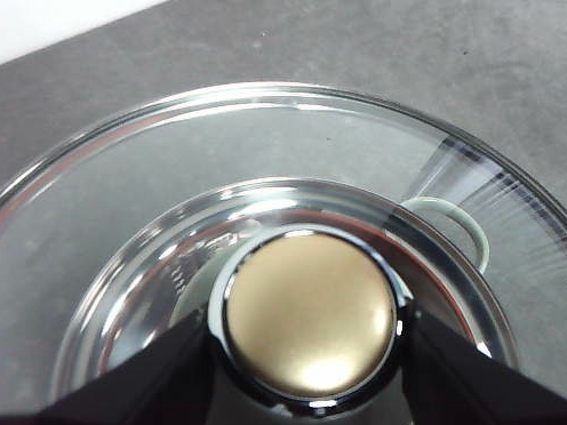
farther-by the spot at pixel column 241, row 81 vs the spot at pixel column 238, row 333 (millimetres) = 465
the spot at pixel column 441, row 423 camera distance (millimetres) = 95
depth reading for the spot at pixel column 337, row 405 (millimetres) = 101
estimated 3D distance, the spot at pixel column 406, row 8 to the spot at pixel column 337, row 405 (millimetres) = 663
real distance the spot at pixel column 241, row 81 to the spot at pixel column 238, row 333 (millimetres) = 496
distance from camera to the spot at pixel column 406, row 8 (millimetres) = 671
